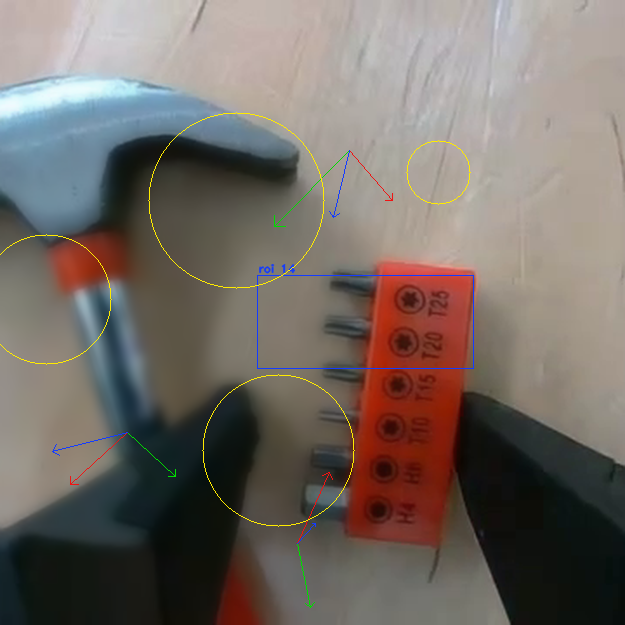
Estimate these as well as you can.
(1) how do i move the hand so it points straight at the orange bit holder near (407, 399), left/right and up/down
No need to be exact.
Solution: right 1 centimetre, up 1 centimetre
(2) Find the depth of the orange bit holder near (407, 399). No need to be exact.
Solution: approx. 9 centimetres
